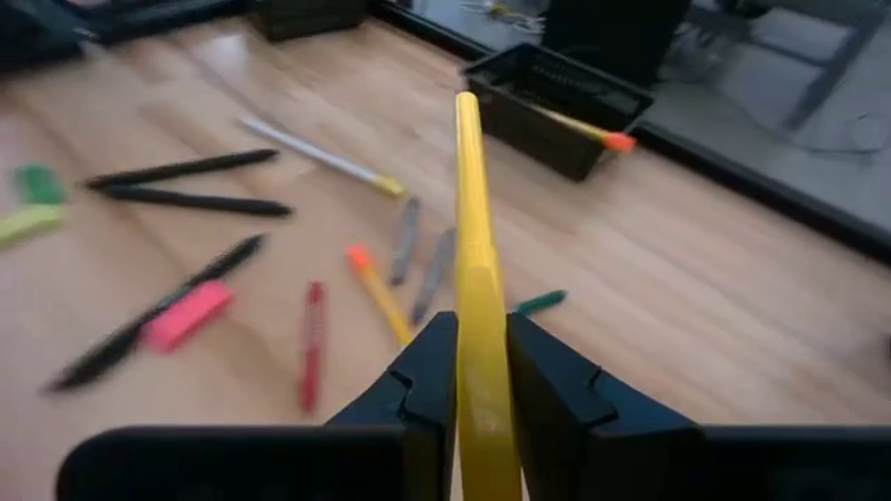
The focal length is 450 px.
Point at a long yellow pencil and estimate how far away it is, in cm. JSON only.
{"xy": [490, 461], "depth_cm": 7.9}
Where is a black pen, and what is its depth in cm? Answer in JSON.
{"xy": [100, 359], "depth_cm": 24.8}
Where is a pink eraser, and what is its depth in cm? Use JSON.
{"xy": [202, 304], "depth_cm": 27.6}
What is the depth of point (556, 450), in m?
0.071
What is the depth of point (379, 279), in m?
0.311
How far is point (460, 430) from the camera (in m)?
0.083
